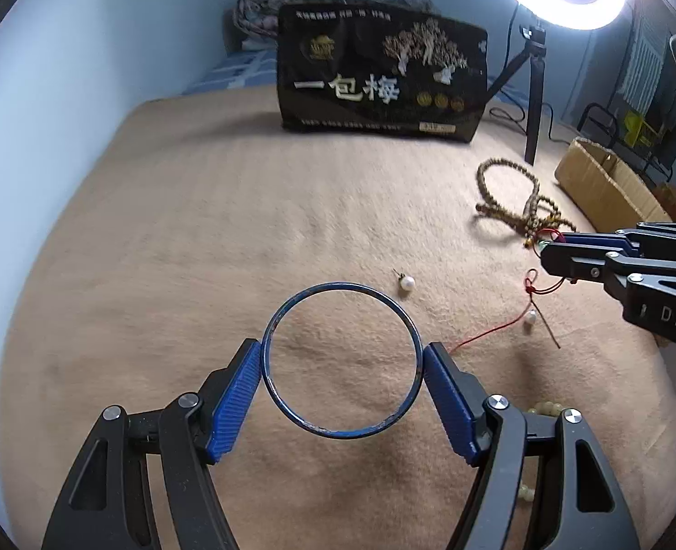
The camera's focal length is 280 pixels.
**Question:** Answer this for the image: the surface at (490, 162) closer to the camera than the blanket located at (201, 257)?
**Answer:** no

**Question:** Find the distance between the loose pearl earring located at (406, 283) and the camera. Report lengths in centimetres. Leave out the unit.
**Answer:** 16.5

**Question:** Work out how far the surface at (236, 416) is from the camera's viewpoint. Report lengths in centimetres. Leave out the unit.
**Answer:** 8.2

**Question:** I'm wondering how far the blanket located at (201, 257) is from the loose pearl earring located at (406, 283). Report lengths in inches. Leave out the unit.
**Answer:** 5.3

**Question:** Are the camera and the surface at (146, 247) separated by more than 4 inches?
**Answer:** yes

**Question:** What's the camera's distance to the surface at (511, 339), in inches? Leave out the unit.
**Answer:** 5.8

